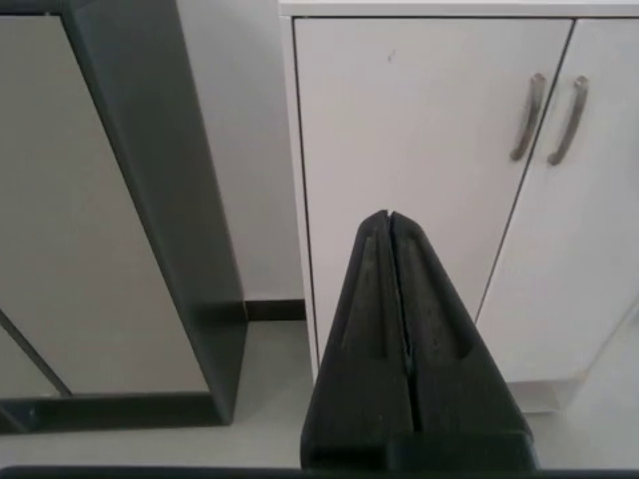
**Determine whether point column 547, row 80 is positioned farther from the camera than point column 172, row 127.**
No

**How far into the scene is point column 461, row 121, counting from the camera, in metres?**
0.424 m

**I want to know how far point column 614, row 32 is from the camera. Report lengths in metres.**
0.364 m

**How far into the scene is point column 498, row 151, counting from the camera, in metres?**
0.445 m

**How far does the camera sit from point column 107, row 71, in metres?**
0.424 m

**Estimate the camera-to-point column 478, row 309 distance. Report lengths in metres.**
0.615 m

